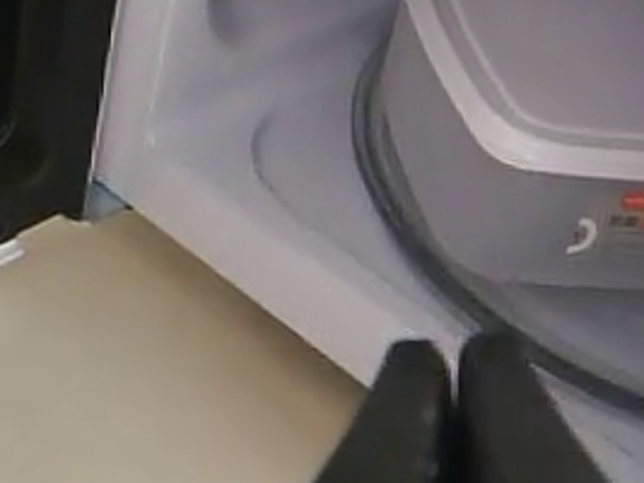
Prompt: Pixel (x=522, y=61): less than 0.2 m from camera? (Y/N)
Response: N

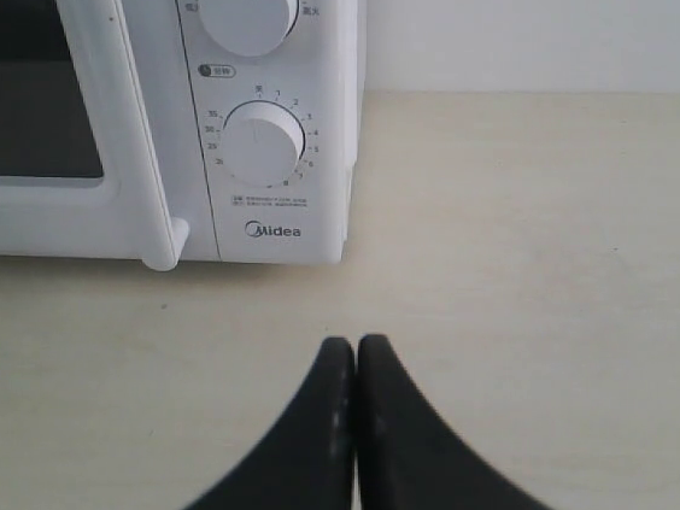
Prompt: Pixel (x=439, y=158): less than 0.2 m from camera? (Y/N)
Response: N

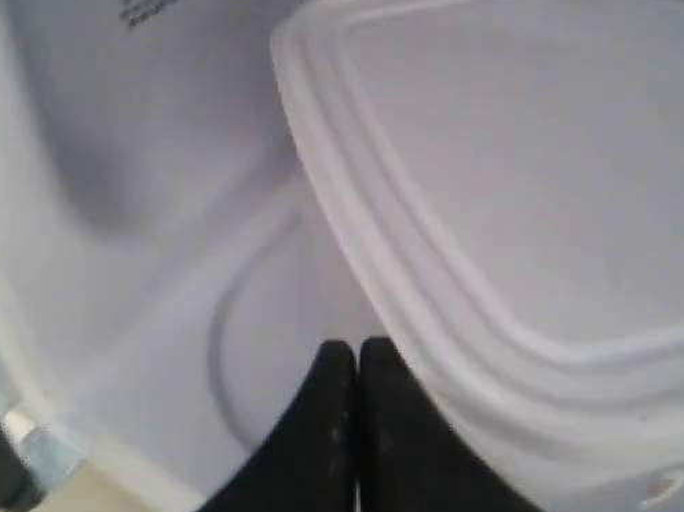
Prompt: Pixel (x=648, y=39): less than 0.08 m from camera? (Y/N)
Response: N

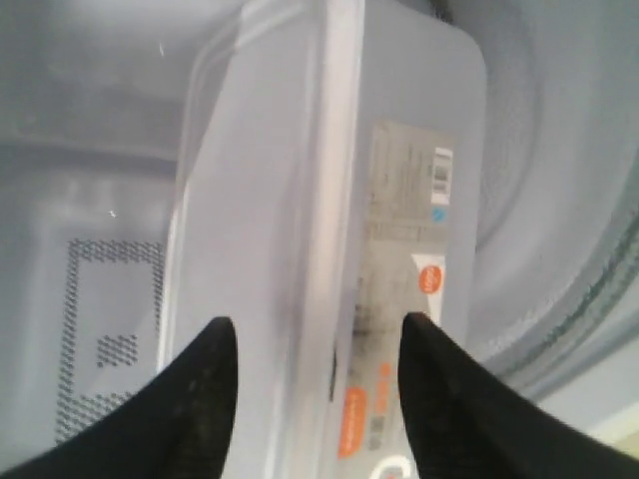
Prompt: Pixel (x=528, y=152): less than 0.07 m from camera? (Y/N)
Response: N

